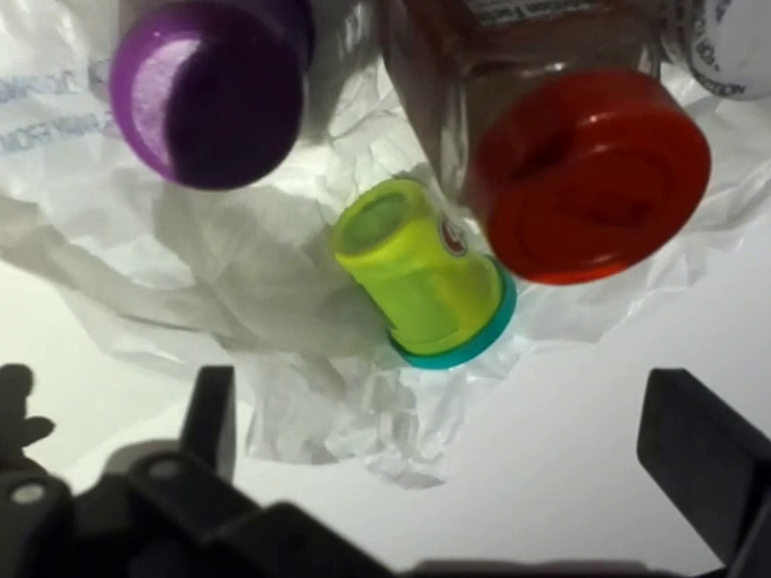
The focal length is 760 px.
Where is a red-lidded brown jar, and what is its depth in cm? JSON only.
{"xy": [559, 137], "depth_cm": 13.6}
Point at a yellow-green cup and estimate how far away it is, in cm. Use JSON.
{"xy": [440, 287], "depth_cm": 25.5}
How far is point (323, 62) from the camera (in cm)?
22.3
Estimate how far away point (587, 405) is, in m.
0.411
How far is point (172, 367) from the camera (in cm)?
28.0
